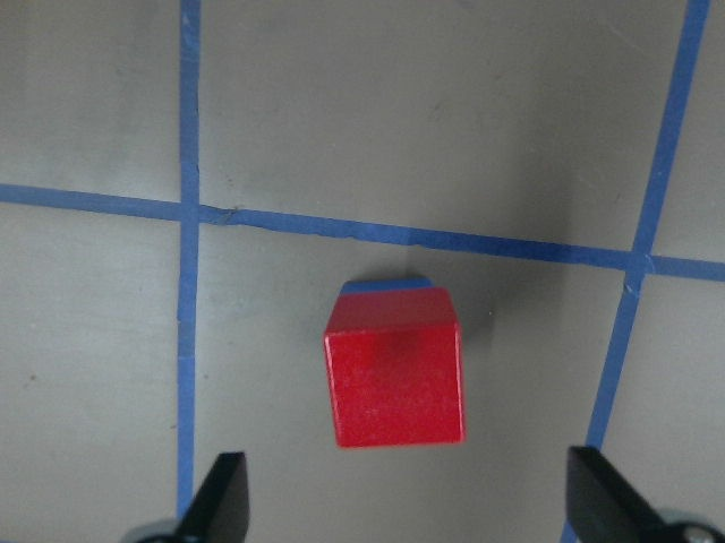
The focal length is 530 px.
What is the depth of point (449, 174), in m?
0.266
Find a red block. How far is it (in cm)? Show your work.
Pixel: (394, 381)
Opposite edges: (326, 366), (462, 360)
Size in the image = sqrt((462 - 326)^2 + (366 - 360)^2) = 136 px
Real size ≈ 4.9 cm
Depth = focal length * real size / size in the image = 530 * 4.9 / 136 = 19.1 cm
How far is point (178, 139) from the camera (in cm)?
27.0
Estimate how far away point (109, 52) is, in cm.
26.1
